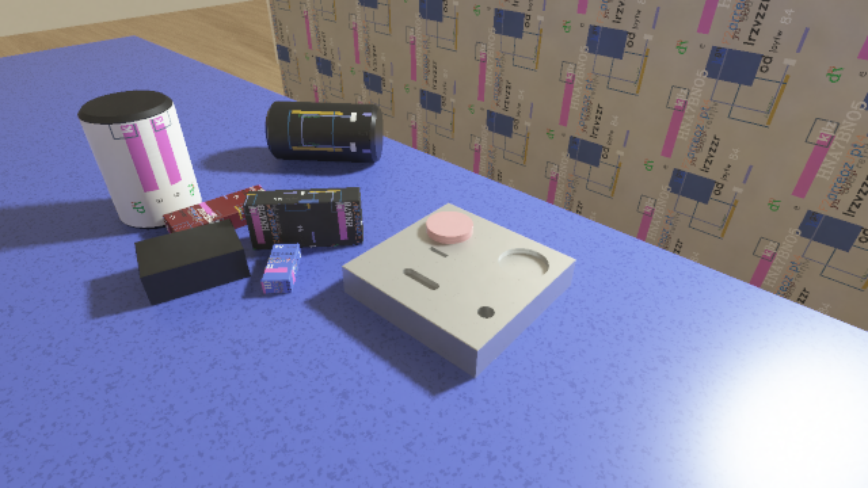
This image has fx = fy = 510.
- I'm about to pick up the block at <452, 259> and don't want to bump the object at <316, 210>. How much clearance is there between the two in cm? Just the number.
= 3.7
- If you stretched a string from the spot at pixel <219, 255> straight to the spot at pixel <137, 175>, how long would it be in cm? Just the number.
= 12.1
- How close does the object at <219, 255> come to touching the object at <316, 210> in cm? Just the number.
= 1.1
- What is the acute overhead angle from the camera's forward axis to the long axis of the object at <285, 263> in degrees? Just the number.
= 4
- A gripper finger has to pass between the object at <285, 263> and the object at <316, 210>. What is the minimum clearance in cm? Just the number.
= 1.0
